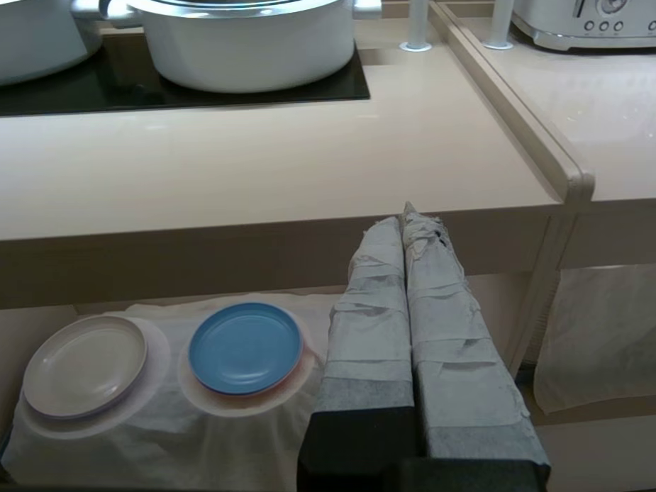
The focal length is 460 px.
Ignore everything else; how wide is the blue plate?

18.7 cm

How far away does the blue plate sit from the point where this was shot?

80.5 cm

